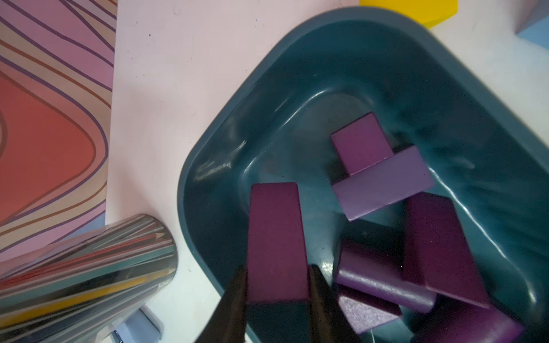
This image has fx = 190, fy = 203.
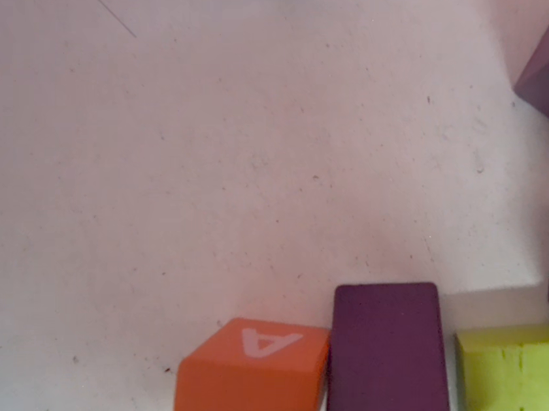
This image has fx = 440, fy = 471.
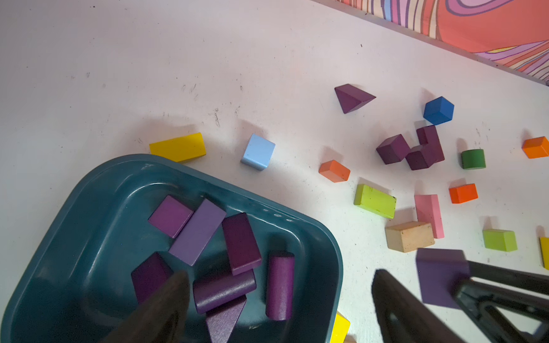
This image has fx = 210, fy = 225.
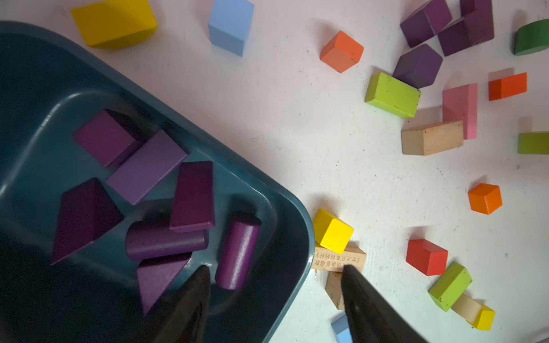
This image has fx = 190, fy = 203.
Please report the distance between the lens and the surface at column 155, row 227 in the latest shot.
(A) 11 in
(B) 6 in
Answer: B
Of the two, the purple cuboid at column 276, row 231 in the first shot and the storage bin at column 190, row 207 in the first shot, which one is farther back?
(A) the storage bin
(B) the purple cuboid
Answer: A
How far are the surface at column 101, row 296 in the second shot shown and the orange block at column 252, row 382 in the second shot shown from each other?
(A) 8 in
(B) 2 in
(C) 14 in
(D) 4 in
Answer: B
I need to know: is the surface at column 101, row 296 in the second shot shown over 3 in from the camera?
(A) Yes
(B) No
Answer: A
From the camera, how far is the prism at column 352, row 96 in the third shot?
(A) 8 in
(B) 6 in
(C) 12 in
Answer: C
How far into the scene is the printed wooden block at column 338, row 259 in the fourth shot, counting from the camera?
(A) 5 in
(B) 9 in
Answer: B
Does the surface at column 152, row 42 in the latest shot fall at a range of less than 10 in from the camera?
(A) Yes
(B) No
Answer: A
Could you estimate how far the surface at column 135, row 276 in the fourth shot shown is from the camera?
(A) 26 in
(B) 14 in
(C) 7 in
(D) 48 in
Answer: C
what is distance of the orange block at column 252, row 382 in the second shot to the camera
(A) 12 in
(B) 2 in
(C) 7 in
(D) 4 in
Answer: D
